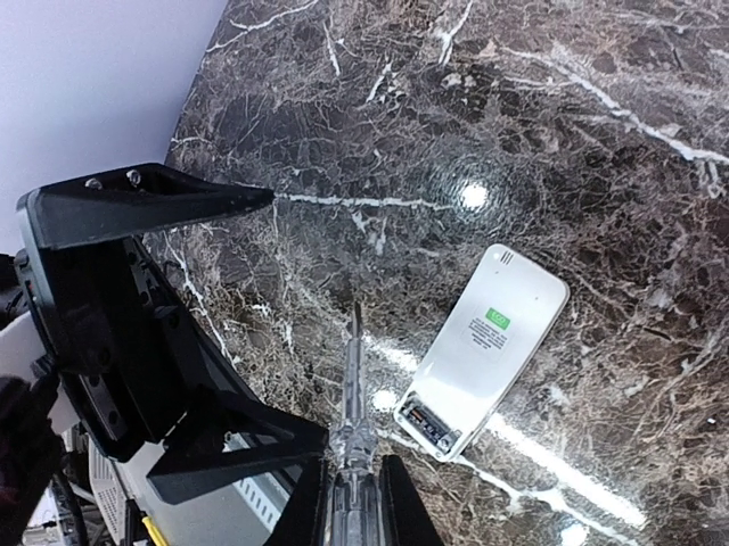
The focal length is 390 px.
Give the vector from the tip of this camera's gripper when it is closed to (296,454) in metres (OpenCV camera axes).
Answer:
(-0.022, 0.017, 0.043)

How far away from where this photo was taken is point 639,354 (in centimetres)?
16.9

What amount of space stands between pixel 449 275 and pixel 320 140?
0.583ft

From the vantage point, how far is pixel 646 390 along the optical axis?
0.539 ft

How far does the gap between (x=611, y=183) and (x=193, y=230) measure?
0.471m

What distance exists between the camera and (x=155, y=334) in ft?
0.529

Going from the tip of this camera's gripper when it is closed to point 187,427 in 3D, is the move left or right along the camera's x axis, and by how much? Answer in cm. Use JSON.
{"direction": "left", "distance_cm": 7.9}

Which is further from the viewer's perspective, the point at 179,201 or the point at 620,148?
the point at 620,148

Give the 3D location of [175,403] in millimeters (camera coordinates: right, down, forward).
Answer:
(-85, 62, 168)

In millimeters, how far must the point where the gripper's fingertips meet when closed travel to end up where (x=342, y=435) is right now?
11

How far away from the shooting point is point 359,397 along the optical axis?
110mm

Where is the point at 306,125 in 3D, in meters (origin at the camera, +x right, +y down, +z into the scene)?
(-0.045, -0.142, 0.355)

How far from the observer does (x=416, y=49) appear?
0.279m

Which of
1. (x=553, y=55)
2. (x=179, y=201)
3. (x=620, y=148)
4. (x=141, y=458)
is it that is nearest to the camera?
(x=179, y=201)

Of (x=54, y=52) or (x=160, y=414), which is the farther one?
(x=54, y=52)

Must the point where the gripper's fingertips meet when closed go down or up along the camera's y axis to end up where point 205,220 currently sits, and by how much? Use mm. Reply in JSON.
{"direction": "up", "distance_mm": 67}

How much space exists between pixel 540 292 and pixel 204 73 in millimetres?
582

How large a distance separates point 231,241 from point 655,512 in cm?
44.7

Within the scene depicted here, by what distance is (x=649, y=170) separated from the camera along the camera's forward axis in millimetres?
170

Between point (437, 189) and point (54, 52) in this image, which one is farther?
point (54, 52)

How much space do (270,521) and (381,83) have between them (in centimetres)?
43.6

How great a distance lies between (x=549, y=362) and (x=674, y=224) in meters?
0.107

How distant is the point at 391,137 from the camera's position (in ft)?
0.950

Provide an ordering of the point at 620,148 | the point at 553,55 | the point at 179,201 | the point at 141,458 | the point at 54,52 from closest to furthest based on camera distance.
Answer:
the point at 179,201 → the point at 620,148 → the point at 553,55 → the point at 54,52 → the point at 141,458

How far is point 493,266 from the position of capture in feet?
0.703

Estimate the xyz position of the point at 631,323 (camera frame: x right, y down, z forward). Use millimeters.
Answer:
(151, 27, 174)

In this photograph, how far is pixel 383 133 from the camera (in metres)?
0.295
